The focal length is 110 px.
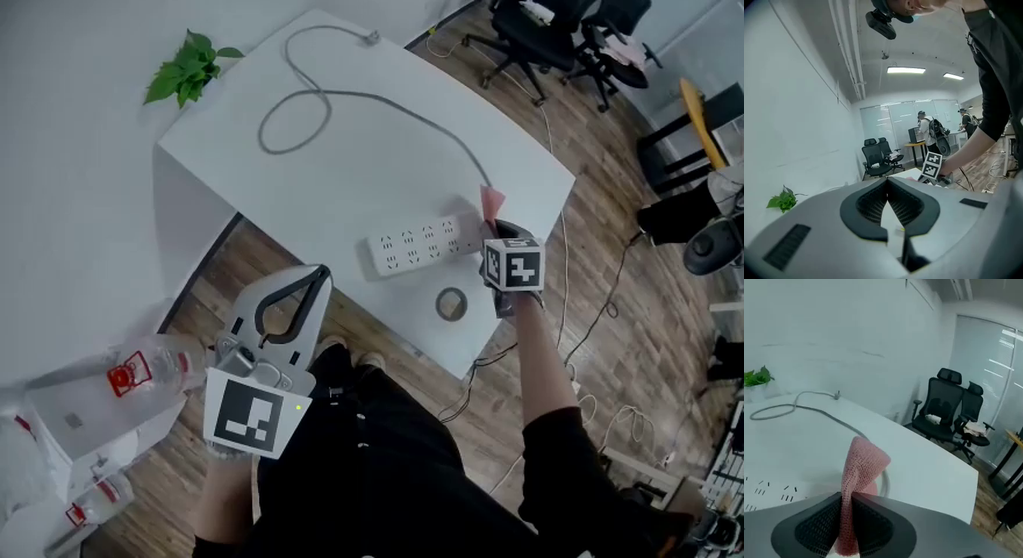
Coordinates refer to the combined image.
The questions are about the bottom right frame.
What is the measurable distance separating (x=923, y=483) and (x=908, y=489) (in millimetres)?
40

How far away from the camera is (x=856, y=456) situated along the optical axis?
0.360 ft

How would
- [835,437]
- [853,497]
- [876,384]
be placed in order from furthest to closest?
[876,384]
[835,437]
[853,497]

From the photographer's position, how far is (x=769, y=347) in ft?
1.29

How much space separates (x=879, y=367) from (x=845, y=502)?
122.8cm

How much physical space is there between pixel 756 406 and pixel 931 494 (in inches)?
29.61

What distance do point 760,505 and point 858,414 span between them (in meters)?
0.41

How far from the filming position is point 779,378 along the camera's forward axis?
50.1 cm

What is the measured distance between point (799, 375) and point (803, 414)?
43.3 centimetres

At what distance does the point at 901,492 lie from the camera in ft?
0.57

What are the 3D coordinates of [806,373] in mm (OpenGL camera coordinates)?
(-485, 319, -629)

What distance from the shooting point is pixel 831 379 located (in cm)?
79.2

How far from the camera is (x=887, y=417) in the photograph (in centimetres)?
164.5

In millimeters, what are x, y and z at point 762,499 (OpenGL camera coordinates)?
(-140, -95, -65)

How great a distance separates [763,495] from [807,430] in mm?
224

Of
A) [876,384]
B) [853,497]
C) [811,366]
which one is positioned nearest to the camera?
[853,497]

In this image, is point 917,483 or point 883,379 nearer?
point 917,483

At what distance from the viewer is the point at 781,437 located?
0.21m

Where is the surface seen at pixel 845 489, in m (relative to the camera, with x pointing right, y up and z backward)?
(-0.031, -0.062, -0.085)

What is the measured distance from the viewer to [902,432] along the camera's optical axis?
379 millimetres

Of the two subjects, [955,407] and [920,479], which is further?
[955,407]

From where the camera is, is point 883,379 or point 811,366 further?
point 883,379

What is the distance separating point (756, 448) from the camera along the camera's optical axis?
154 mm
